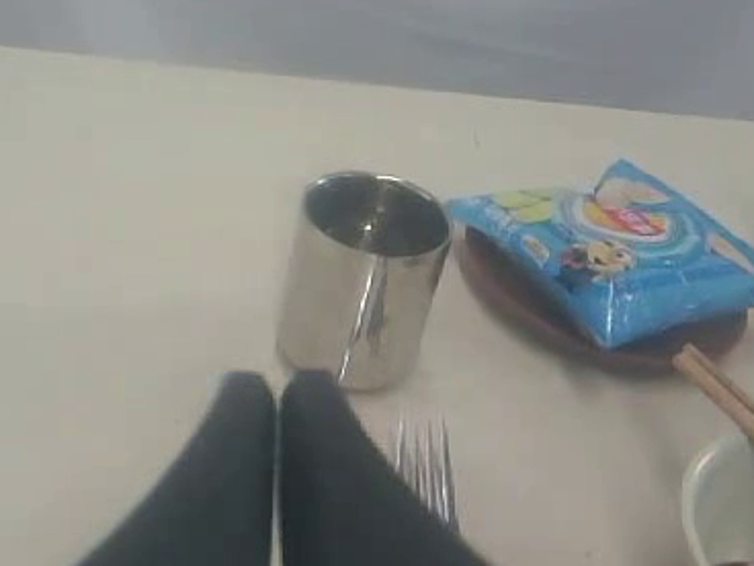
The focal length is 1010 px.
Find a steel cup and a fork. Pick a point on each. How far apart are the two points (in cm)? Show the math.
Steel cup: pixel (365, 277), depth: about 42.2 cm
Fork: pixel (427, 476), depth: about 42.7 cm
Gap across the image: about 8.8 cm
Depth gap = 42.7 - 42.2 = 0.5 cm
Total distance = sqrt(gap across the image^2 + depth gap^2) = sqrt(8.8^2 + 0.5^2) = 8.8 cm
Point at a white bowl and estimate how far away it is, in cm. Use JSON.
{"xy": [750, 517], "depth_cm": 40.4}
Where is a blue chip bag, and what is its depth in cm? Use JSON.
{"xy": [625, 253], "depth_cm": 50.2}
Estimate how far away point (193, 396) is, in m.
0.449
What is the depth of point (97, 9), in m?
1.074
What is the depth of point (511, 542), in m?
0.406
